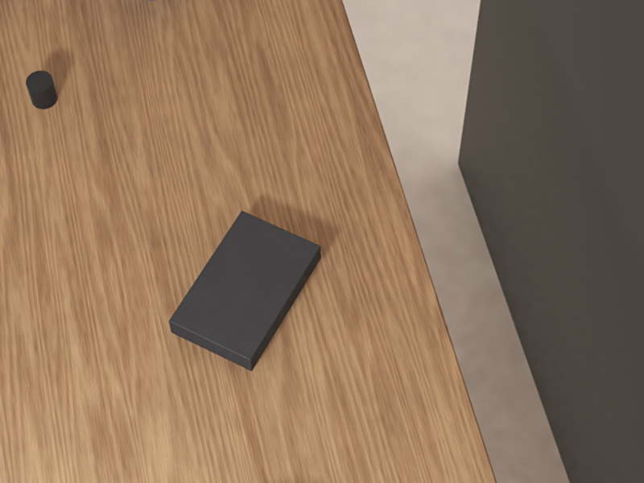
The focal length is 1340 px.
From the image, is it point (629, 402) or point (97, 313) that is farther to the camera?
point (629, 402)

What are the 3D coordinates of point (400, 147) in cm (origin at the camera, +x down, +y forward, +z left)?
(-17.5, 250.6, -14.6)

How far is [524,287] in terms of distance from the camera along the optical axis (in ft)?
7.201

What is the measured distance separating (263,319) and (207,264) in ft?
0.272

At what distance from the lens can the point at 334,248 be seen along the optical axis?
1.351 m

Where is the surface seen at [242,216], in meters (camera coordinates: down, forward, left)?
(-0.025, 1.341, 0.079)

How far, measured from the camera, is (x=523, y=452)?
2193 mm

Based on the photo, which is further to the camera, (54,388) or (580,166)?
(580,166)

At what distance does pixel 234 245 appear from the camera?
1324mm

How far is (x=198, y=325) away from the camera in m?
1.279

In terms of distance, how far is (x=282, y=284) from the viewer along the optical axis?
4.268ft

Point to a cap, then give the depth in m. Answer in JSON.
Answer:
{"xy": [42, 89], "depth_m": 1.418}

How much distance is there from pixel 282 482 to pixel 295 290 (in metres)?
0.190

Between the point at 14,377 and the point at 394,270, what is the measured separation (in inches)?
15.07

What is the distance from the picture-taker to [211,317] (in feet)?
4.209

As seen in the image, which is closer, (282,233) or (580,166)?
(282,233)

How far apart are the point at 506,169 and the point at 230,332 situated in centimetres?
97.9

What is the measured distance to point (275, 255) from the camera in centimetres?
131.8
